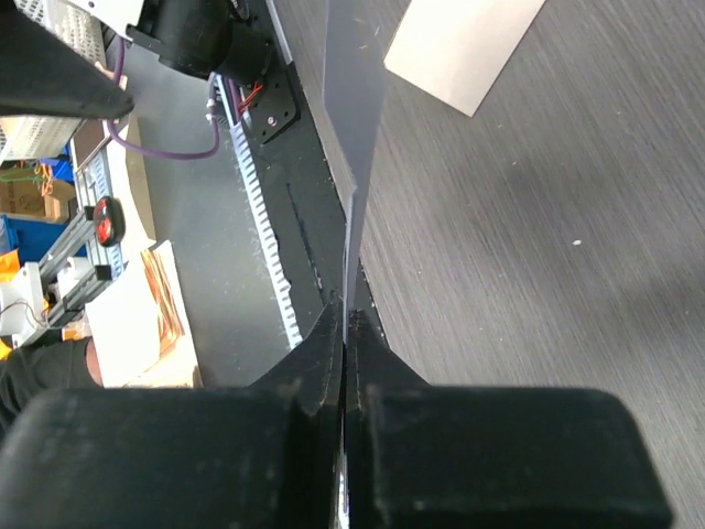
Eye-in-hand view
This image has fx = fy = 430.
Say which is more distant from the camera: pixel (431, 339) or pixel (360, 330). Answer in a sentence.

In terms of distance to the camera, between pixel (431, 339) and pixel (360, 330) the larger belongs to pixel (431, 339).

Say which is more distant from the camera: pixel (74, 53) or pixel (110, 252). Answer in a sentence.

In terms of distance to the camera, between pixel (74, 53) and pixel (110, 252) the larger belongs to pixel (110, 252).

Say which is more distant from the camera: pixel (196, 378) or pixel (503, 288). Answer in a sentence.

In terms of distance to the camera, between pixel (196, 378) and pixel (503, 288) the larger belongs to pixel (196, 378).

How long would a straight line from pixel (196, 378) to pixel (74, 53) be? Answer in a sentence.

As the crow flies, pixel (196, 378) to pixel (74, 53) is 47.2 cm.

